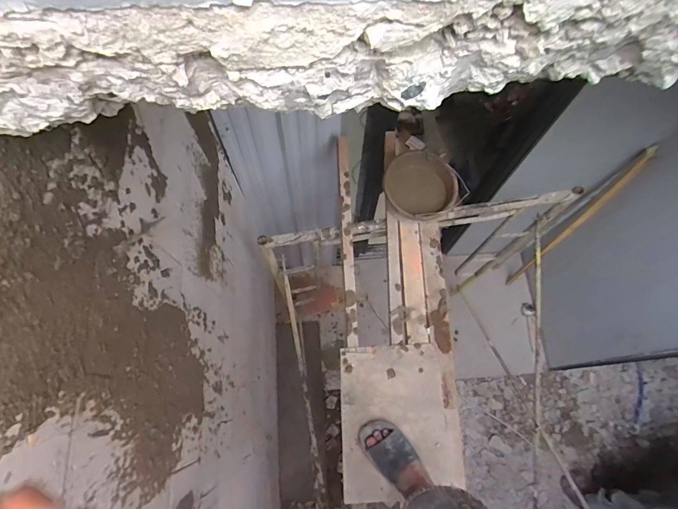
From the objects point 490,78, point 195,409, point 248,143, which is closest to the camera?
point 490,78

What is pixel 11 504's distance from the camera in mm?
273

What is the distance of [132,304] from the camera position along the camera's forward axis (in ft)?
2.534

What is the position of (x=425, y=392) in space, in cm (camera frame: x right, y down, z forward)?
(27.7, 43.9, 126.7)

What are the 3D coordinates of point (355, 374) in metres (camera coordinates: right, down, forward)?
(0.054, 0.382, 1.261)

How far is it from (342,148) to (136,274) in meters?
0.949

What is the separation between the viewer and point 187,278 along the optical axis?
110.2cm

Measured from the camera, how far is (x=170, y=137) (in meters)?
1.037

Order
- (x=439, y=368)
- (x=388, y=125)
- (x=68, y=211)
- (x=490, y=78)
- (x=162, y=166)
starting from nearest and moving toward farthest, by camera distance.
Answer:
(x=490, y=78)
(x=68, y=211)
(x=162, y=166)
(x=439, y=368)
(x=388, y=125)

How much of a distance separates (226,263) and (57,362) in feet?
3.500

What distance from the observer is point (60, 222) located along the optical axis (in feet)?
1.845

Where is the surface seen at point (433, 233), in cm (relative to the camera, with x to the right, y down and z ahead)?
(34.3, -7.7, 144.4)

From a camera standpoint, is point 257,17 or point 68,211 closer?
point 257,17

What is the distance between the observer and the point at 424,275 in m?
1.379

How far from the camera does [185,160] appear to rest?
1157 millimetres

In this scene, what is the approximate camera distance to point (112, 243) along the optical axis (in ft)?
2.274

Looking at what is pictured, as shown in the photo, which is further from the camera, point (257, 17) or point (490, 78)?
point (490, 78)

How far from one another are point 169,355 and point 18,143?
1.897 ft

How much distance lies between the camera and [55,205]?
553 mm

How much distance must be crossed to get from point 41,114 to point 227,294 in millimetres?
1263

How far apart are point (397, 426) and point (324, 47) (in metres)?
1.163

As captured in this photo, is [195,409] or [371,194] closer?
[195,409]

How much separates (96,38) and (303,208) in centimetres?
201.8
